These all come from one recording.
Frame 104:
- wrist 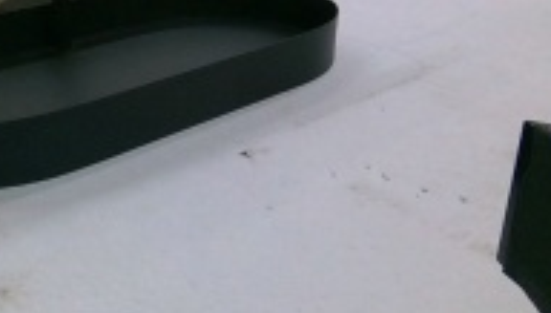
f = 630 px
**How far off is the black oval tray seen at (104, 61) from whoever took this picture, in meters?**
about 0.381 metres

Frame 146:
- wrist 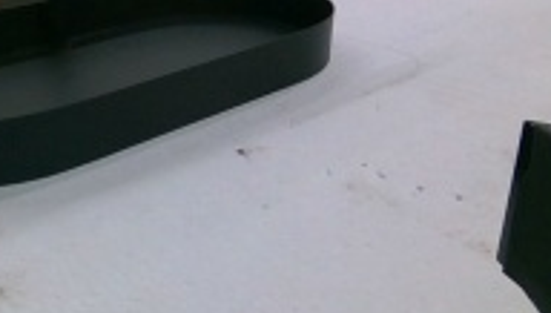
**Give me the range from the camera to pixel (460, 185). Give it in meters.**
about 0.270 metres

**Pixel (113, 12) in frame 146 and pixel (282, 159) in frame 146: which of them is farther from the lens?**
pixel (113, 12) in frame 146

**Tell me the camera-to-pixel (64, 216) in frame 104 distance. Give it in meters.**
about 0.233 metres

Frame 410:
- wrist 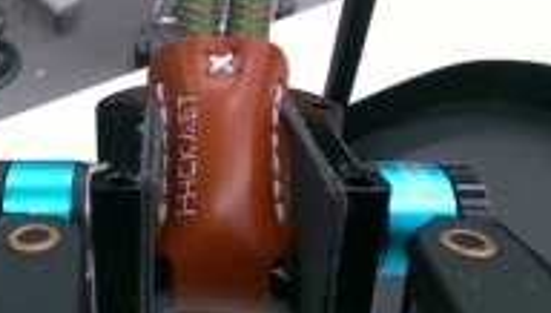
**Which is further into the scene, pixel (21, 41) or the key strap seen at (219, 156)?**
pixel (21, 41)

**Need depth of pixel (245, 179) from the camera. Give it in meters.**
about 0.091 metres

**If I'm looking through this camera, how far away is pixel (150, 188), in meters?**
about 0.077 metres

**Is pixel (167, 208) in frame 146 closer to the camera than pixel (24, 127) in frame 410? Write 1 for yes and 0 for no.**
1

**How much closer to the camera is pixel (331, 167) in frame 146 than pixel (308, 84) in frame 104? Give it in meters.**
0.084 metres

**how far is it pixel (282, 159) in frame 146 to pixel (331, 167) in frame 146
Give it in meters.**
about 0.021 metres

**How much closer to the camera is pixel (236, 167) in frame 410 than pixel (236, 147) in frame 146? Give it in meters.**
0.197 metres

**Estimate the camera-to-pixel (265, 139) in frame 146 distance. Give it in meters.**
about 0.297 metres

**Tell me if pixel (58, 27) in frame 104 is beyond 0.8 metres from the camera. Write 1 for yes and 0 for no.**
0

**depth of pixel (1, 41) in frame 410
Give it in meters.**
about 1.453 metres

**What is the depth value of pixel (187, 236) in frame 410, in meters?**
about 0.088 metres

